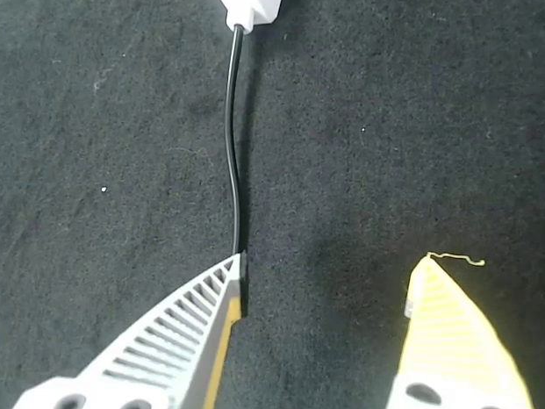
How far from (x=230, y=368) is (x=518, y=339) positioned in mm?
104

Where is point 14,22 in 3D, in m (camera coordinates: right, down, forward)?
(-0.143, -0.101, 0.217)

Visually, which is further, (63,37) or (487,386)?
(63,37)

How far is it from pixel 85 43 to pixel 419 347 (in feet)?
0.672

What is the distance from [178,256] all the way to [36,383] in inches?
3.76

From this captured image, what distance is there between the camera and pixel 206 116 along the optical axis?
0.179 meters

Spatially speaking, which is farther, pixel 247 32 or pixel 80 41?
pixel 80 41

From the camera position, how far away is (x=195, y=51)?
18.5 cm

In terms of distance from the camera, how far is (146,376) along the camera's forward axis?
0.080 meters

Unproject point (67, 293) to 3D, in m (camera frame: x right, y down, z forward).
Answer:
(-0.097, 0.042, 0.188)

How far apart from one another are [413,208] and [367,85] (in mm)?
52

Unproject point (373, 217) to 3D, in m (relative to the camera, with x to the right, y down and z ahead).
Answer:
(0.038, 0.005, 0.152)

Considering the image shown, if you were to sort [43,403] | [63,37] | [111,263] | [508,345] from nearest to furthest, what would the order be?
[43,403], [508,345], [111,263], [63,37]

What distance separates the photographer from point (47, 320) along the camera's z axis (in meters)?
0.189

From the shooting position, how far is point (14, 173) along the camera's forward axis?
204mm

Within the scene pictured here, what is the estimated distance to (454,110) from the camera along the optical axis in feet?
0.487

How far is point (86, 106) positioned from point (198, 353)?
0.514ft

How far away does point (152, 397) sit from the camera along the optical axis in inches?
2.83

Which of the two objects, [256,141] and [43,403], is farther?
[256,141]

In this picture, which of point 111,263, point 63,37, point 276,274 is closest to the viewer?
point 276,274

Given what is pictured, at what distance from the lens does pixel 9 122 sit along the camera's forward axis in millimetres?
209

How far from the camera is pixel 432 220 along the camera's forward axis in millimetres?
146

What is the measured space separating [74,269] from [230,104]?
0.108m
